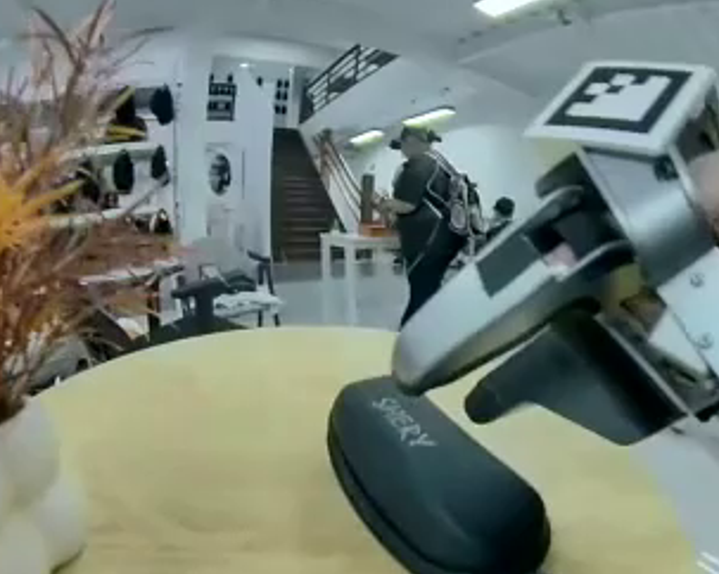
> How far away does the spot at <701, 136> sit from the point where this was shot?
4.3 in
> Find the case. Give the pixel, then the depth in inches.
<435, 477>, 5.3 in
> Measure the spot at <696, 442> to the spot at <435, 541>, straight line.
81.3 in
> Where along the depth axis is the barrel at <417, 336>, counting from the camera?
not in this picture
